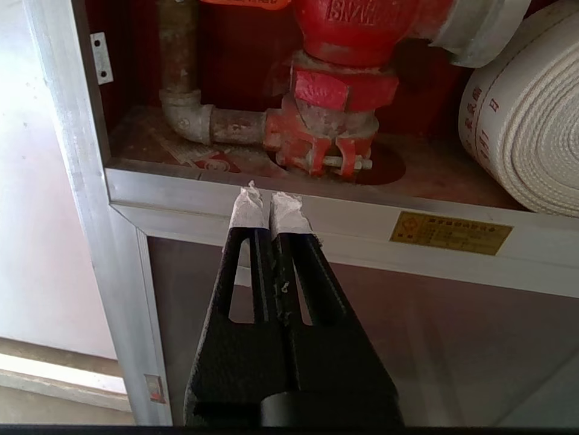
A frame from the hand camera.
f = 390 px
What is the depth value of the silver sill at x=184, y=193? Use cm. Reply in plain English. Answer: From where the picture was taken, the silver sill at x=184, y=193 is about 35.7 centimeters away.
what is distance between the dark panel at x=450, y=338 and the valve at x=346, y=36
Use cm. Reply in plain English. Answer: The real-world distance between the dark panel at x=450, y=338 and the valve at x=346, y=36 is approximately 32.6 centimeters.
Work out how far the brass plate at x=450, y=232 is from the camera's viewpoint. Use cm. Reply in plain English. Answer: The brass plate at x=450, y=232 has a depth from the camera of 32.9 centimeters.
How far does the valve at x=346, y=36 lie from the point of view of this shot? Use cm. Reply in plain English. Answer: The camera's distance to the valve at x=346, y=36 comes out to 29.0 centimeters.
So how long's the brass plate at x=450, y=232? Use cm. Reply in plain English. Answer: The true length of the brass plate at x=450, y=232, not its pixel size, is 9.0 centimeters.
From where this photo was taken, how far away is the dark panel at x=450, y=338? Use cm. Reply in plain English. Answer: The camera depth at the dark panel at x=450, y=338 is 41.4 centimeters.
